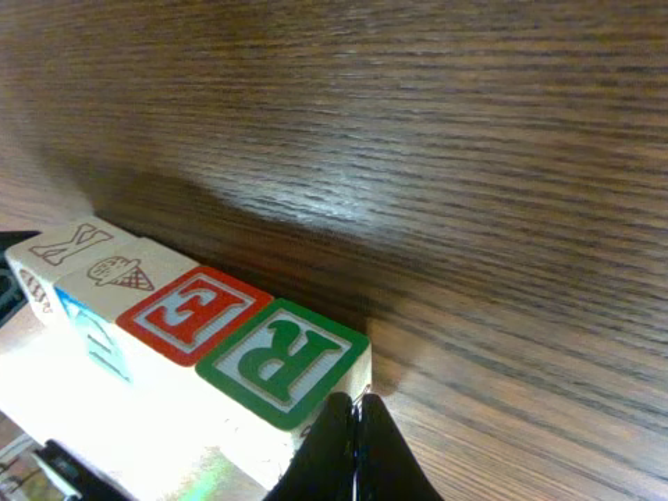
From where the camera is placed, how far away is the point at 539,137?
0.066 meters

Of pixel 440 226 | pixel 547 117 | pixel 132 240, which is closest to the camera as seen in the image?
pixel 547 117

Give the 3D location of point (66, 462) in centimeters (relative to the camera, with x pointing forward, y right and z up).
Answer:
(48.6, -28.3, -22.5)

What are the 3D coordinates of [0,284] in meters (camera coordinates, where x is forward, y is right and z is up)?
(0.158, -0.114, -0.012)

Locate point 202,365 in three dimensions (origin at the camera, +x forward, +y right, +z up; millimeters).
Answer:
(98, -28, -25)

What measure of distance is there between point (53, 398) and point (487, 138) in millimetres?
427

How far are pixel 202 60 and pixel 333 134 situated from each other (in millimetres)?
35

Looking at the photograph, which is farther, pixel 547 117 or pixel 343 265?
pixel 343 265

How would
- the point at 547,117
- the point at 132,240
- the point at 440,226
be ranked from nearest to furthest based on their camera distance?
the point at 547,117, the point at 440,226, the point at 132,240

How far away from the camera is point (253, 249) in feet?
0.396

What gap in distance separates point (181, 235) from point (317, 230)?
5.5 centimetres

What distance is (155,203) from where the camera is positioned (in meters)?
0.138

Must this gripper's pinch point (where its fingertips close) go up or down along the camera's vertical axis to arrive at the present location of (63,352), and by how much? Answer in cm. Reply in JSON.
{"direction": "down", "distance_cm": 3.0}

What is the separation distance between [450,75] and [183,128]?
71 mm

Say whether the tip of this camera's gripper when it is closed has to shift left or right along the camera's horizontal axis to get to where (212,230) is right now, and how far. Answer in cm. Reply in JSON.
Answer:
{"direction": "left", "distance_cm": 3.8}

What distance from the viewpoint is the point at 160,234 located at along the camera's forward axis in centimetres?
14.5

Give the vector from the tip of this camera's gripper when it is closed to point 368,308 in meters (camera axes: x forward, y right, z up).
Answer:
(0.012, 0.004, 0.021)

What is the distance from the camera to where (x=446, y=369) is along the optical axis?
0.101 metres

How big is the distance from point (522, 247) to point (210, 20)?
75mm

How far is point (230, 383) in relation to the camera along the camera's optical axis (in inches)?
3.70

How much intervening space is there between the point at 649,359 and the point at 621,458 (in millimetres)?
26

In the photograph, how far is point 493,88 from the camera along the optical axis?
0.067 metres

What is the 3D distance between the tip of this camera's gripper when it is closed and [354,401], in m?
0.009

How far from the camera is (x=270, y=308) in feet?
0.375

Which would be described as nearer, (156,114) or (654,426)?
(654,426)

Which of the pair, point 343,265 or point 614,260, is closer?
point 614,260

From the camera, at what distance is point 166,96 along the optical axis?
11.1cm
